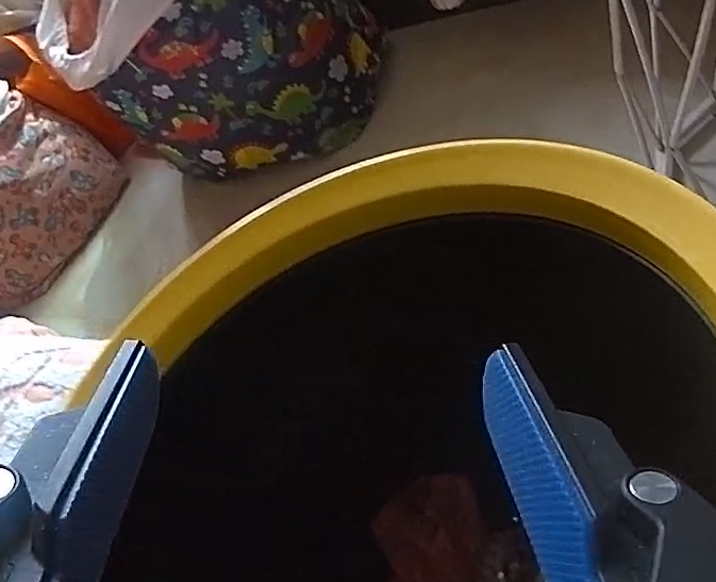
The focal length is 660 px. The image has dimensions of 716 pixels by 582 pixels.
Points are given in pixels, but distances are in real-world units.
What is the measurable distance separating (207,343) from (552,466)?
20.7 cm

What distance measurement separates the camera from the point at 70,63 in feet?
3.233

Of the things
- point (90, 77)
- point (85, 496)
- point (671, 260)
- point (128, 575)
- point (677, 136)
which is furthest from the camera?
point (90, 77)

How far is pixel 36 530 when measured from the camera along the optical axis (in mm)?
73

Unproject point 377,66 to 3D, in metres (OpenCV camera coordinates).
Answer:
(0.041, -0.446, 1.252)

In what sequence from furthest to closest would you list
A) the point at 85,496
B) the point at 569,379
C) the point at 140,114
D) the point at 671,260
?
1. the point at 140,114
2. the point at 569,379
3. the point at 671,260
4. the point at 85,496

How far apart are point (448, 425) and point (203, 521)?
0.435 ft

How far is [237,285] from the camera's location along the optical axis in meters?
0.274

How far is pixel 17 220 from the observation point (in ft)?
4.254

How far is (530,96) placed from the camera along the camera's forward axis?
105.6 cm

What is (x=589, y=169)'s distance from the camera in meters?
0.208

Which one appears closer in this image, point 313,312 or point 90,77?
point 313,312

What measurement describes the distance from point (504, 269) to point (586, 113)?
2.729ft

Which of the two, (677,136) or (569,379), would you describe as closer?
(569,379)

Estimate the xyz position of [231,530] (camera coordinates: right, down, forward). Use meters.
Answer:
(-0.057, 0.114, 0.289)

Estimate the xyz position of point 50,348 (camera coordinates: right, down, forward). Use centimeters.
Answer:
(-17.8, 3.8, 35.2)

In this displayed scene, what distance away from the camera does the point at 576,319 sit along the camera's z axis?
0.241 m

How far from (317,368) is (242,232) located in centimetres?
6.9

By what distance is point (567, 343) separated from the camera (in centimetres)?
25.2

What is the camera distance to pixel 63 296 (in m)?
1.348

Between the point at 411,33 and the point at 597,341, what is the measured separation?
123.1 cm

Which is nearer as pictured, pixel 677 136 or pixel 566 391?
pixel 566 391

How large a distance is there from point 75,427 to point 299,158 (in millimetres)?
1153
